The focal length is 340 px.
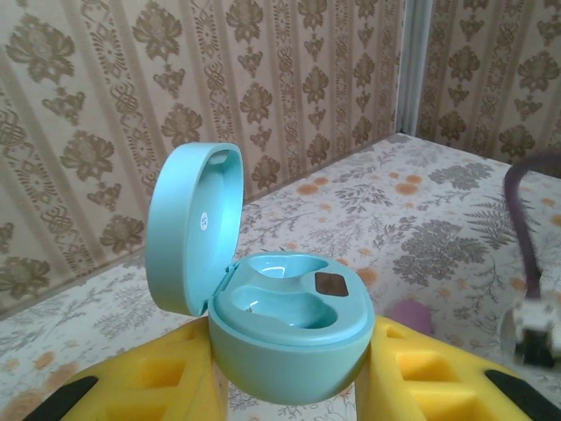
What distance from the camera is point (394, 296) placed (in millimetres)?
423

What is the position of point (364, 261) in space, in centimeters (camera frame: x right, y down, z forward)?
(11.3, 7.1, 47.8)

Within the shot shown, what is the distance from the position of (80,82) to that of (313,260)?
0.457 meters

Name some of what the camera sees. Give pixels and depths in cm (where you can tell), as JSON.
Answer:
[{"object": "pebble-shaped teal plastic charging case", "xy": [263, 350], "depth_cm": 6.5}, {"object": "hinged lid", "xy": [188, 228]}]

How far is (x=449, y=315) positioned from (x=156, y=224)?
41.1 centimetres

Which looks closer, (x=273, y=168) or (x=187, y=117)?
(x=187, y=117)

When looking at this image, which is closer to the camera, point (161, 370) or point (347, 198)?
point (161, 370)

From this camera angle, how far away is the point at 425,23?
739mm

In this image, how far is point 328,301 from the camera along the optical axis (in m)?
0.081

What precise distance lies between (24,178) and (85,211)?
87 millimetres

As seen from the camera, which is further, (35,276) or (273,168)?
(273,168)

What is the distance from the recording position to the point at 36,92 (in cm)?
40.9

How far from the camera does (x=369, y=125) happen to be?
824mm

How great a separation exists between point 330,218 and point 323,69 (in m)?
0.305

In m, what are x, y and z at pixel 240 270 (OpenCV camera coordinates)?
(-0.012, 0.017, 0.097)

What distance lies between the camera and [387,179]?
26.02 inches

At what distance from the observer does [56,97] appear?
42.3cm

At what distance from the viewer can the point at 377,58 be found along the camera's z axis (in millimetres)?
747
